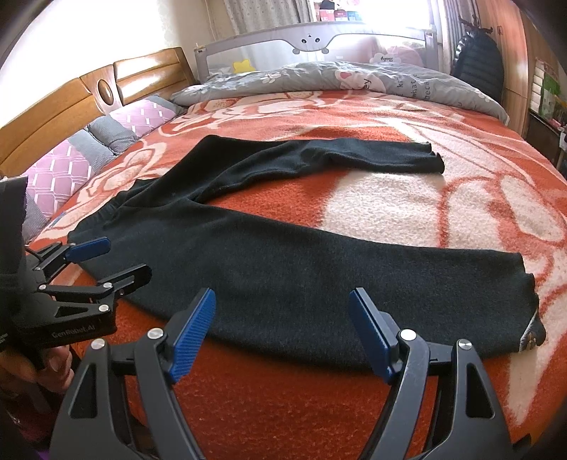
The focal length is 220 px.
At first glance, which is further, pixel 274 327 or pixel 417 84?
pixel 417 84

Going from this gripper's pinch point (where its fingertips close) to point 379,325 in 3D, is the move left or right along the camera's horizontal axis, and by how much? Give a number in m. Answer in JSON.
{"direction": "right", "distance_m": 0.039}

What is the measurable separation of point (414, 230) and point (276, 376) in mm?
192

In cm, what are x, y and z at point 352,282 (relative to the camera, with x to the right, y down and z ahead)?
(5.7, 4.0, 16.5)

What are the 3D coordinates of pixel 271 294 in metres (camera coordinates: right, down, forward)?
(-0.007, 0.049, 0.171)

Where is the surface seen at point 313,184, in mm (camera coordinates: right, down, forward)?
(45, -67, 291)

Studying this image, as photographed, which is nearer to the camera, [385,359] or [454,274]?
[385,359]

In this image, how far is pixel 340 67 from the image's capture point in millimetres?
762

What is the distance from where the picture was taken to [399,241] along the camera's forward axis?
194 millimetres

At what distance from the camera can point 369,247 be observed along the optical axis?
0.19m

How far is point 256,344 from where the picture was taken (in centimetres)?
14.2

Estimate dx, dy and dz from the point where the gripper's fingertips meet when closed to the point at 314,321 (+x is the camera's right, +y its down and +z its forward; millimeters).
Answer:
(23, 27, 19)

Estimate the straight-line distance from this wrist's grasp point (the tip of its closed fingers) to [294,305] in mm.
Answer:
37

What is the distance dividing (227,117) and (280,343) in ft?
2.58

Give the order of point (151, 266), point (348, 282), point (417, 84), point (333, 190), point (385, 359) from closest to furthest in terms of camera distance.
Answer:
point (385, 359) → point (348, 282) → point (151, 266) → point (333, 190) → point (417, 84)

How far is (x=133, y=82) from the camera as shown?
91.5 cm

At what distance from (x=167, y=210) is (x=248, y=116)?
0.52 meters

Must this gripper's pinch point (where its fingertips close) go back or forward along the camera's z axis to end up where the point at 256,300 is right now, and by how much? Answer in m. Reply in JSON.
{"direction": "forward", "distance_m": 0.040}

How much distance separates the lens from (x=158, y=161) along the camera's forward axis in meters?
0.52

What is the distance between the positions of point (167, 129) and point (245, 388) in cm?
107.4

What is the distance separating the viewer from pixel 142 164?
55.2 cm

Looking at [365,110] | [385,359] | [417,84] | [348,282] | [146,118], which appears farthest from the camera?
[146,118]

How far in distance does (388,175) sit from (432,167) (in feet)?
0.26

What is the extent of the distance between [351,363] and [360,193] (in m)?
0.20

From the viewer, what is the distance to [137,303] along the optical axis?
0.18 metres

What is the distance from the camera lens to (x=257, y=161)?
347mm

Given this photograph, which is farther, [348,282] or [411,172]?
[411,172]
